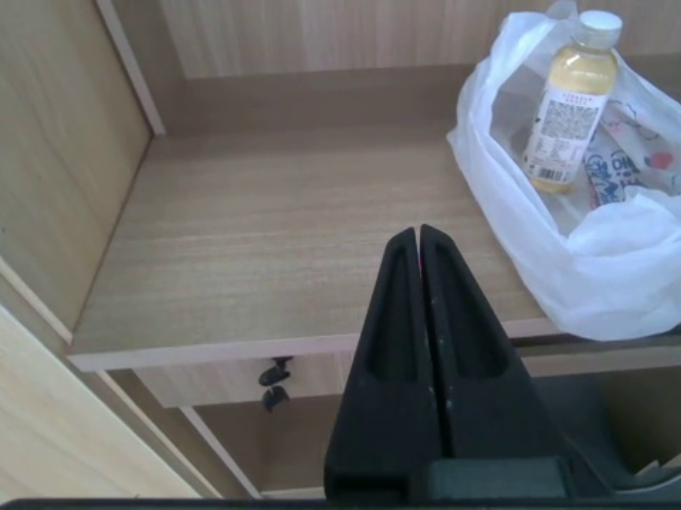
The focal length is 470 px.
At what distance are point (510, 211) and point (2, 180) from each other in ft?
1.228

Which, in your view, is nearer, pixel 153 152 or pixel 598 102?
pixel 598 102

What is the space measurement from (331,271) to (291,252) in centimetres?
4.6

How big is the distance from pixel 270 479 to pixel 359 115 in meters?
0.653

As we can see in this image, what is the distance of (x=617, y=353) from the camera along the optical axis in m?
0.487

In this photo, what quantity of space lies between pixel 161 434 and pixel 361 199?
1.202 ft

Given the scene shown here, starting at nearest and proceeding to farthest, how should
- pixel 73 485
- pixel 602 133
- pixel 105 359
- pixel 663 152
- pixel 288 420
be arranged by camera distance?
pixel 105 359 < pixel 663 152 < pixel 602 133 < pixel 73 485 < pixel 288 420

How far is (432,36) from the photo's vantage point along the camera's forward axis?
0.664 metres

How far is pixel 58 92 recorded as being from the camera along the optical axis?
421mm

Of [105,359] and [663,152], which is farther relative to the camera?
[663,152]

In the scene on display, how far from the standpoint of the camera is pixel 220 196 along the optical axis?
0.523 m

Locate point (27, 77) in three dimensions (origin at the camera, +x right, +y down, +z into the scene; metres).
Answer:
(-0.242, -0.138, 0.382)

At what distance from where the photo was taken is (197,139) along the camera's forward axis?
595mm

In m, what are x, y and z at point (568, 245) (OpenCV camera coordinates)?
(0.166, -0.007, 0.329)

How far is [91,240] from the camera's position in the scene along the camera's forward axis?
451mm

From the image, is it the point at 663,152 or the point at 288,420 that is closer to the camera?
the point at 663,152

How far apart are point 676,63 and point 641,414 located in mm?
660

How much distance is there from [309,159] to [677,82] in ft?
1.845

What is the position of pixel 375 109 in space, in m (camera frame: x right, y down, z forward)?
(0.049, -0.193, 0.624)

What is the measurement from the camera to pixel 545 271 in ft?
1.160

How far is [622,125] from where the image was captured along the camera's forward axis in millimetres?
506

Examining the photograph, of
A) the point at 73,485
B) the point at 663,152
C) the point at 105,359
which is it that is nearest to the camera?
the point at 105,359

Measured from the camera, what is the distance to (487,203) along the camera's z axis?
1.336 feet
